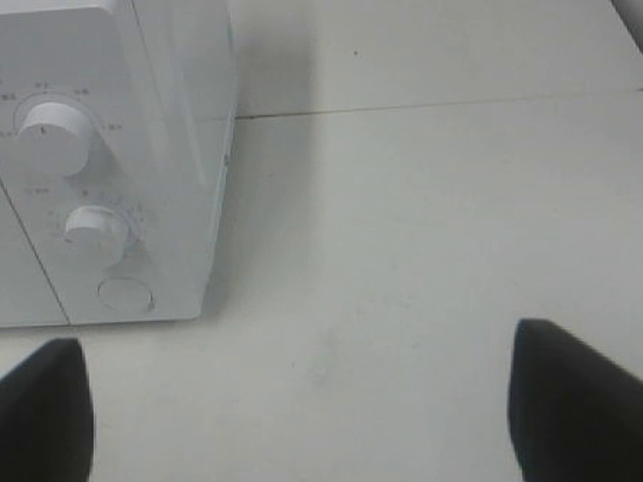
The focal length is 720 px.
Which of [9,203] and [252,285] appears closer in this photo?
[9,203]

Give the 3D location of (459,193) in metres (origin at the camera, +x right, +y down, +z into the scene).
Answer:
(0.111, -0.039, 0.585)

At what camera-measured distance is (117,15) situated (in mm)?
329

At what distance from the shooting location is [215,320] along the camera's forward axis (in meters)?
0.51

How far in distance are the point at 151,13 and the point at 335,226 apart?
0.24 m

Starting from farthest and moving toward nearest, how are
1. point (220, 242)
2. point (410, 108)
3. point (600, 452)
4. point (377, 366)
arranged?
1. point (410, 108)
2. point (220, 242)
3. point (377, 366)
4. point (600, 452)

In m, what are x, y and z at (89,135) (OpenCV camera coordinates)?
(-0.121, -0.055, 0.367)

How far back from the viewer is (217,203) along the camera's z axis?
557 millimetres

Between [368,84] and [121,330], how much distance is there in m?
0.34

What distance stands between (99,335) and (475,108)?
1.263ft

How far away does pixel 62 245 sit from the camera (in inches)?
16.32

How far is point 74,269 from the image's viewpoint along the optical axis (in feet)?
1.49

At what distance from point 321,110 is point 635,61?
0.31m

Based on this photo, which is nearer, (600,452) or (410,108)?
(600,452)

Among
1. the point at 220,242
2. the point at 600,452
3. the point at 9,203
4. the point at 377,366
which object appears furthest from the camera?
the point at 220,242

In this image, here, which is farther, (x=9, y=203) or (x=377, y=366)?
(x=377, y=366)

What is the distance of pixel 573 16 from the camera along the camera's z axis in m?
0.76

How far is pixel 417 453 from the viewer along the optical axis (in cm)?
43.3

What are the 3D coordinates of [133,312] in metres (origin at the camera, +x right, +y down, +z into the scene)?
(-0.127, 0.049, 0.485)

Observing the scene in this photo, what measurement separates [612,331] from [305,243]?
0.22 m

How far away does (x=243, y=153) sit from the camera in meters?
0.63

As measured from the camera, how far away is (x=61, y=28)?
33.0 cm

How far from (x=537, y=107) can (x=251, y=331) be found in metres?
0.35
